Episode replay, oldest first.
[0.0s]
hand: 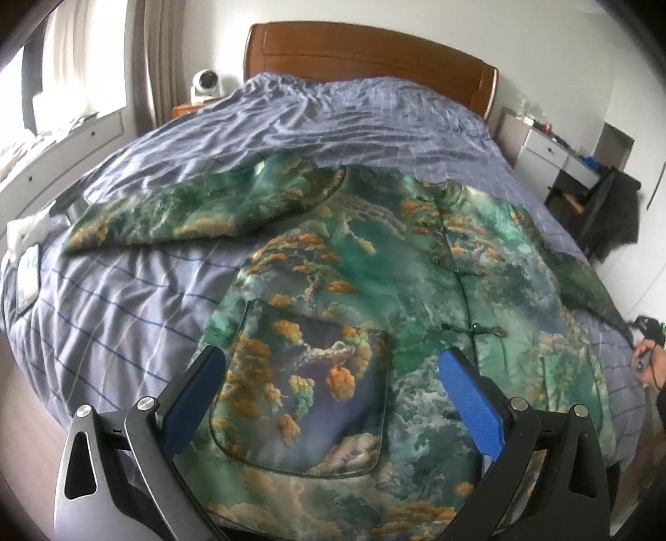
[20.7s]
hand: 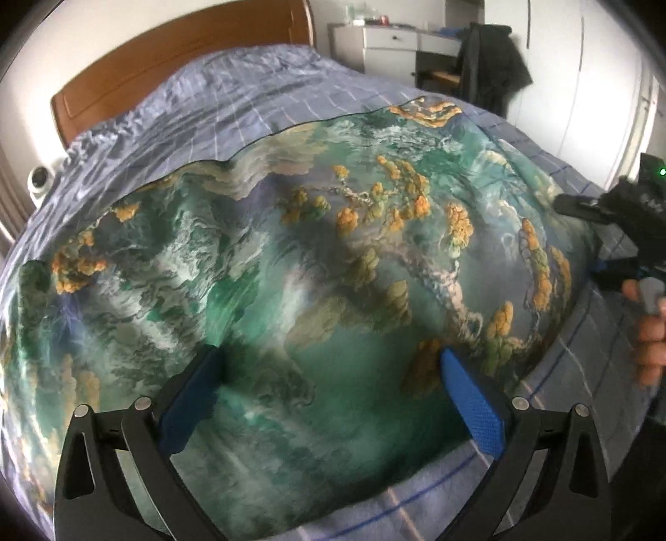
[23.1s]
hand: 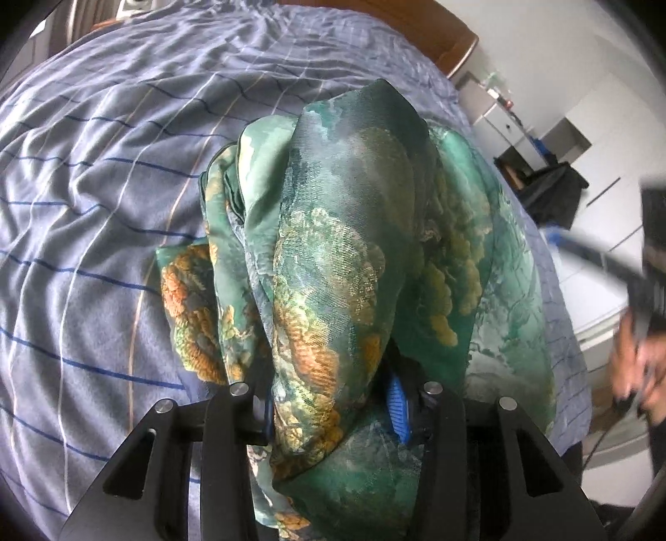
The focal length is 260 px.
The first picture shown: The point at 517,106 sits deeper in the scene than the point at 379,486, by one hundred fourteen centimetres.
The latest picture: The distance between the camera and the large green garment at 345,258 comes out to seven centimetres.
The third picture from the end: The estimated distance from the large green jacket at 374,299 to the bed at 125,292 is twenty-nine centimetres.
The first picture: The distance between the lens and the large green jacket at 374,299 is twenty-six centimetres.
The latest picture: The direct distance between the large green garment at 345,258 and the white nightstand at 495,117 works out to one hundred eighty-five centimetres.
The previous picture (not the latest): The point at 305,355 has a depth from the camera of ten centimetres.
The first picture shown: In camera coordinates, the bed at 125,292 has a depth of twenty-four centimetres.
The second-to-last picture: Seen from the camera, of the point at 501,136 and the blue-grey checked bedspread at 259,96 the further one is the blue-grey checked bedspread at 259,96.
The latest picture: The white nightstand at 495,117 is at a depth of one hundred eighteen centimetres.
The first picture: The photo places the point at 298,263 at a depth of twenty-seven centimetres.
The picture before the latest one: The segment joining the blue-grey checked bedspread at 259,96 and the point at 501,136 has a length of sixty-two centimetres.
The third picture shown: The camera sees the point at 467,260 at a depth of thirteen centimetres.
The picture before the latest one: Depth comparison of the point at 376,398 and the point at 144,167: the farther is the point at 144,167.
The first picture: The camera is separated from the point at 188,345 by twenty-one centimetres.
